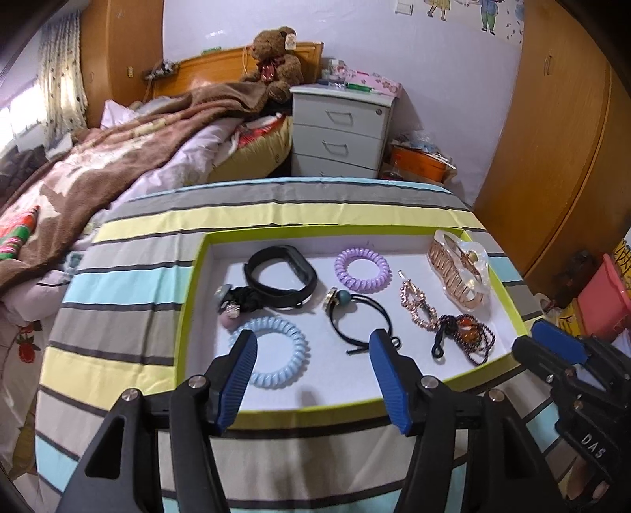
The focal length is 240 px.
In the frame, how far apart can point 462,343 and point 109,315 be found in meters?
0.326

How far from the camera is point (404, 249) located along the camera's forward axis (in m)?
0.249

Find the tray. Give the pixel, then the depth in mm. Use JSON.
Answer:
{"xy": [193, 284], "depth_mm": 173}

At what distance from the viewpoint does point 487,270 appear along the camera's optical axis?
19.0 centimetres

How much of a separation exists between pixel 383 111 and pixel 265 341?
90.7 cm

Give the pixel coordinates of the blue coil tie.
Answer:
(278, 359)

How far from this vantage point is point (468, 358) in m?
0.168

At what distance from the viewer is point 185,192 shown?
0.314m

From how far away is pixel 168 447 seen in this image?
111 millimetres

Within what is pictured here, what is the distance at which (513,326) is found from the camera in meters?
0.166

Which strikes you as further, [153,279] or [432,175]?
[432,175]

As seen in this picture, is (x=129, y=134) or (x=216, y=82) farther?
(x=216, y=82)

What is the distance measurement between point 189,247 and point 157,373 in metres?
0.138

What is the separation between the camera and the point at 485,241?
11.29 inches

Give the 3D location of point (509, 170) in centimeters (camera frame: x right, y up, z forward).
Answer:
(89.8, 46.0, 75.6)

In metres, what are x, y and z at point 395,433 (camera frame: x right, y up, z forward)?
(0.058, -0.112, 0.133)

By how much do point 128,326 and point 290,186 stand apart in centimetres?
26.9

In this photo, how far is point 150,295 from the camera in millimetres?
192

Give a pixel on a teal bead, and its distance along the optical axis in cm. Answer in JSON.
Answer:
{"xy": [344, 297], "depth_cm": 19.0}

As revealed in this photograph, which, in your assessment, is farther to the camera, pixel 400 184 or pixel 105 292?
pixel 400 184

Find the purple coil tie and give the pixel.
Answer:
[363, 269]
